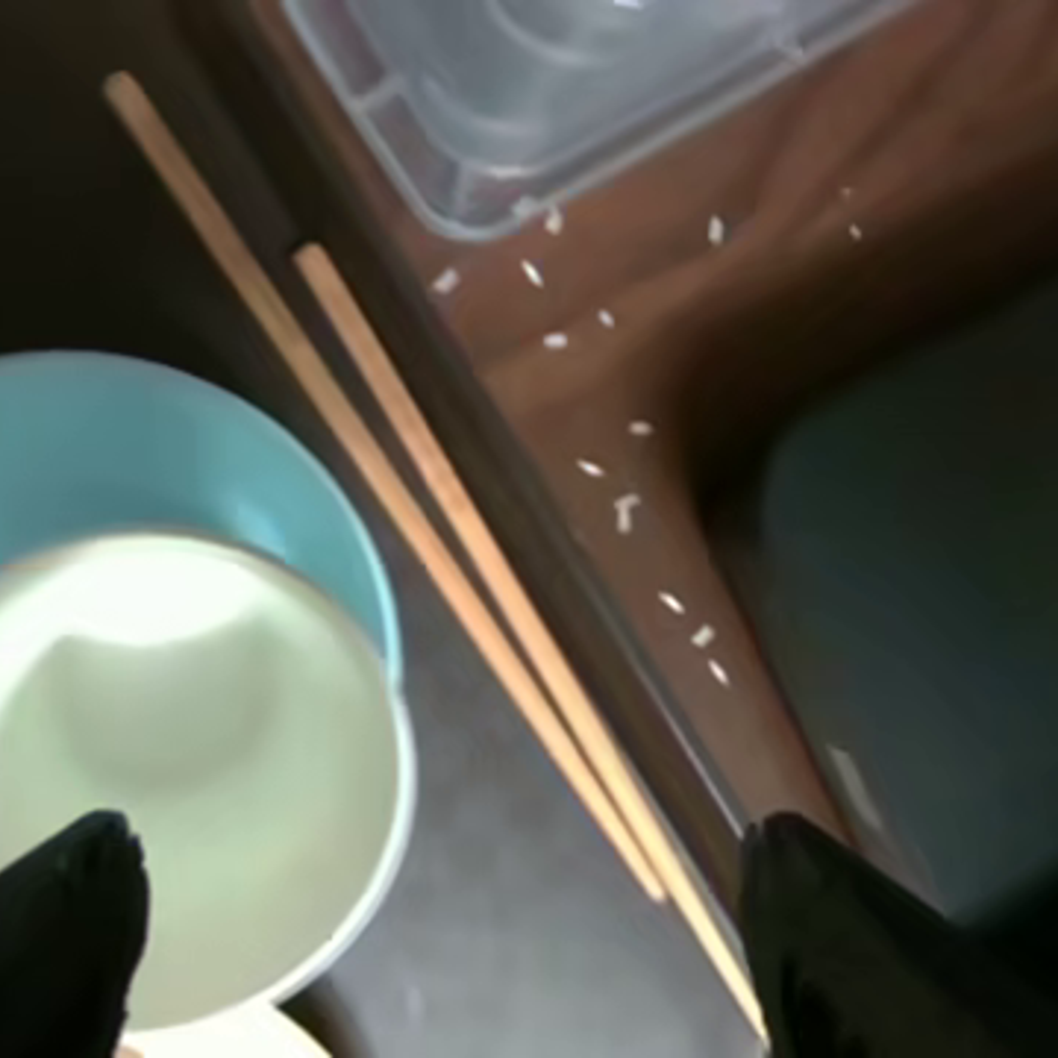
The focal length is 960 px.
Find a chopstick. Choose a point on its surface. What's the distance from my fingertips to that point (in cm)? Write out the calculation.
Where the fingertips would meet: at (423, 868), depth: about 9.5 cm
Chopstick: at (136, 107), depth: about 22.0 cm
Forward = object depth - fingertip depth = 22.0 - 9.5 = 12.5 cm
Right of the fingertips: about -6.8 cm
Down from the fingertips: about -13.2 cm
Distance = sqrt(forward^2 + right^2 + down^2) = sqrt(12.5^2 + (-6.8)^2 + (-13.2)^2) = 19.4 cm
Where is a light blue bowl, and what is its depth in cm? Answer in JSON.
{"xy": [36, 451], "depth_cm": 18.4}
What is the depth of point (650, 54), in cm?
23.9
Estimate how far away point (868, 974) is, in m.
0.068
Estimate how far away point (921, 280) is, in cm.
27.0
